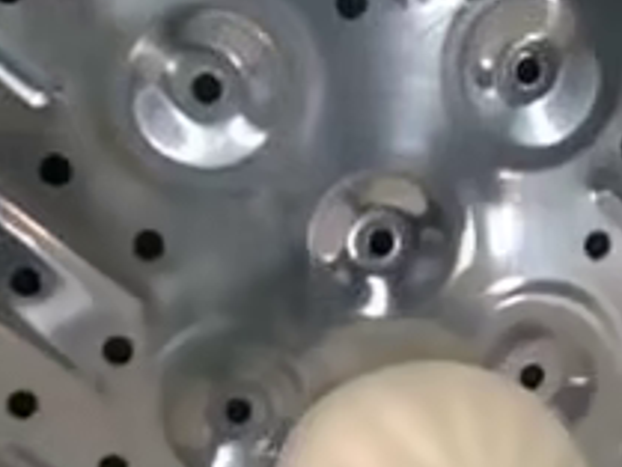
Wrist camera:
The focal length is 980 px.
- what is distance of point x=513, y=376 to the camera
Give it in centimeters. Just the number.
= 24.1
- Could you estimate how far point x=605, y=245 is from the camera in centimeters? Just the number.
= 24.3
- What's the distance between point x=605, y=245 and point x=540, y=373 in centimeters? Just the number.
= 3.6
- depth of point x=266, y=165
Give it in centimeters. Just the number.
= 22.6
- How much distance separates the camera from point x=370, y=43 in centimeters? Just the number.
= 22.5
- How far back from the lens is point x=540, y=373 in centimeters? Just the number.
= 24.4
- How far is point x=117, y=46 from me, looking through this camera in centimeters? Just the number.
= 21.9
